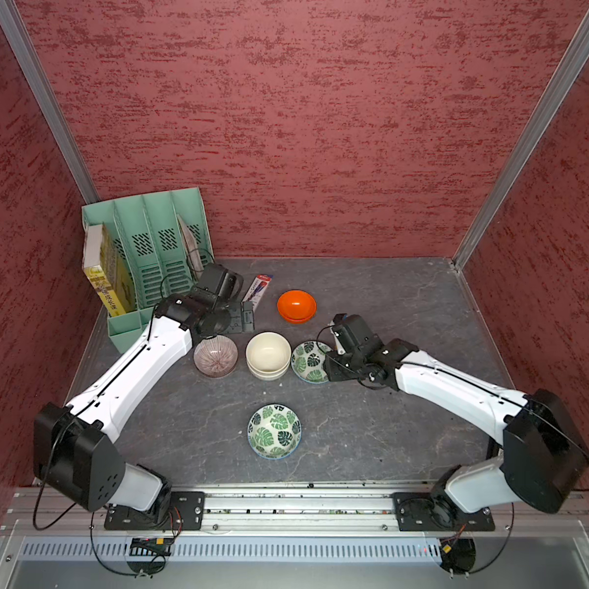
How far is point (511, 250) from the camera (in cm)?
101.4
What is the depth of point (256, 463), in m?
0.819
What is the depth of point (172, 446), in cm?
84.2
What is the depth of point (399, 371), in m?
0.585
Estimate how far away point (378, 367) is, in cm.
61.5
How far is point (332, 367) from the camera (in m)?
0.773
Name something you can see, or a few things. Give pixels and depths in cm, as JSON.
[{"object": "green file organizer", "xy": [159, 236], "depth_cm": 113.9}, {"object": "yellow book", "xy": [108, 269], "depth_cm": 89.7}]
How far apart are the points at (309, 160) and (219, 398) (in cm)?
68.6
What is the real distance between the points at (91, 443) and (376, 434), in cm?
67.1
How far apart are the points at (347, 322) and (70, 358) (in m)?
0.777
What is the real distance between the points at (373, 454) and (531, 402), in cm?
45.2
